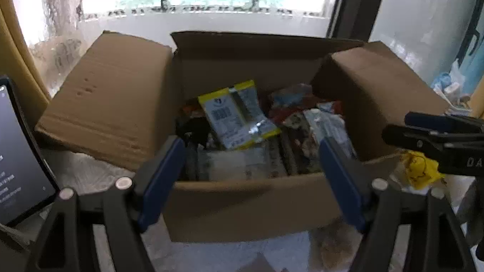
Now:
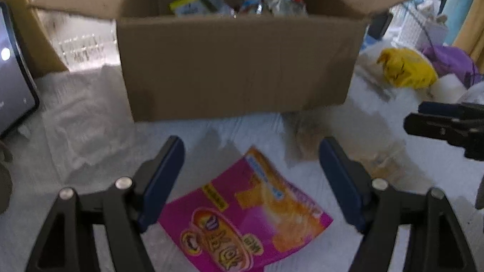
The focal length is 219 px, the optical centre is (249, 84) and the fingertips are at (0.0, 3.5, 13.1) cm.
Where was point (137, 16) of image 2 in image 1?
[169, 128]
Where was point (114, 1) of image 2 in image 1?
[145, 126]
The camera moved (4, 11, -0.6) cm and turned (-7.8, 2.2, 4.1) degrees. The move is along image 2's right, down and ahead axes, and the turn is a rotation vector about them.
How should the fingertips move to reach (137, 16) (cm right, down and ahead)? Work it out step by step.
Same point in image 1: (169, 128)
Lens distortion: too large to triangulate
Estimated depth ≈ 23.5 cm
Right of the camera ≈ -13.8 cm
Down from the camera ≈ -8.4 cm
Offset = (right, down, depth) − fingertips = (-13.8, -8.4, 23.5) − (0.0, 3.5, 13.1) = (-13.8, -11.9, 10.4) cm
Is that point where the fingertips would close? no
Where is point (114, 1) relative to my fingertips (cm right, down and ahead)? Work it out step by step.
Same point in image 1: (145, 126)
Lens distortion: too large to triangulate
Estimated depth ≈ 17.9 cm
Right of the camera ≈ -13.6 cm
Down from the camera ≈ -8.4 cm
Offset = (right, down, depth) − fingertips = (-13.6, -8.4, 17.9) − (0.0, 3.5, 13.1) = (-13.6, -11.9, 4.8) cm
Is that point where the fingertips would close? no
